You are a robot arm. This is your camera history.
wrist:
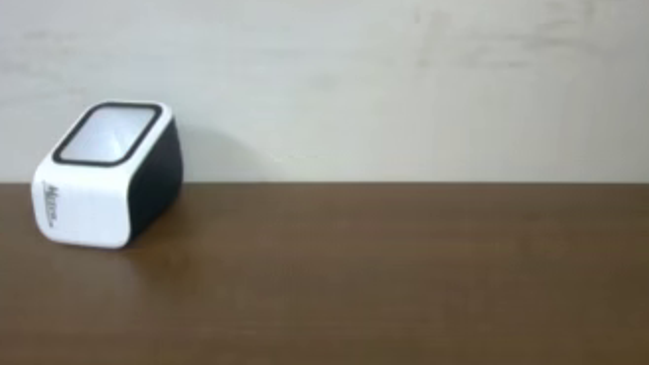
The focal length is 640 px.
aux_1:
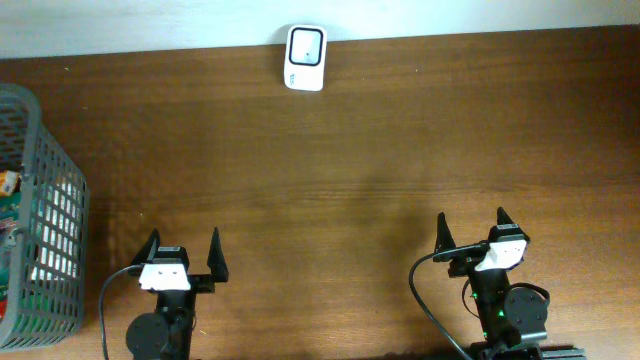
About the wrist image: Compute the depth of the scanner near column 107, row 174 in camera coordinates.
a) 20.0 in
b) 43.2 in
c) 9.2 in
a

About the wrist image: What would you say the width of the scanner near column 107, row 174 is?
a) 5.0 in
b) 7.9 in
a

